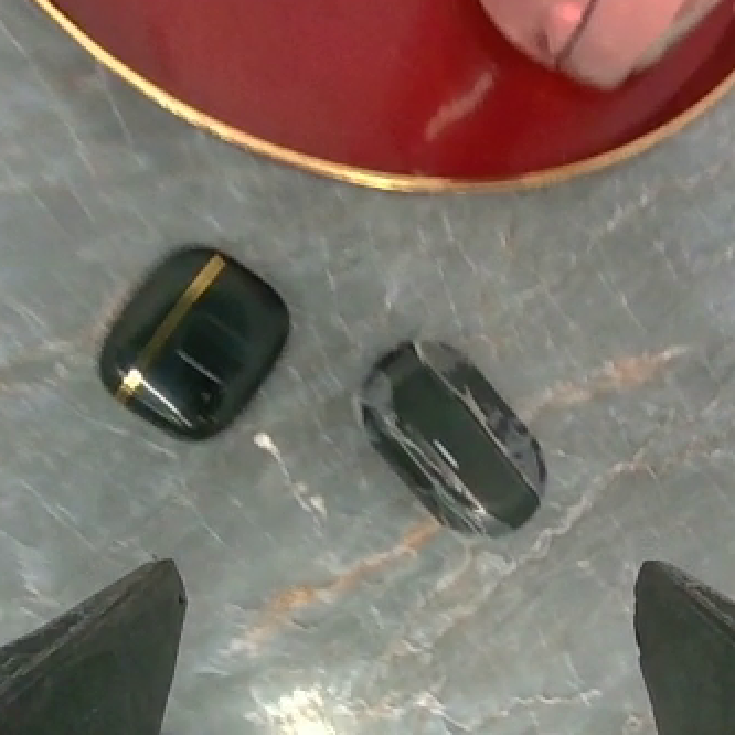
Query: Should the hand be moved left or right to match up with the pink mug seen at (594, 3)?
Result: right
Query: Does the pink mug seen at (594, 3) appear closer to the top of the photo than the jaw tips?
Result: yes
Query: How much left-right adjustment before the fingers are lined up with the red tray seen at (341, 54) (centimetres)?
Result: left by 2.1cm
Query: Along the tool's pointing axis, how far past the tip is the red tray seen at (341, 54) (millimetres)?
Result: about 197mm
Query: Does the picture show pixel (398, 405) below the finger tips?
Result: no
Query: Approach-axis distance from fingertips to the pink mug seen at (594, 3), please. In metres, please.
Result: about 0.123m
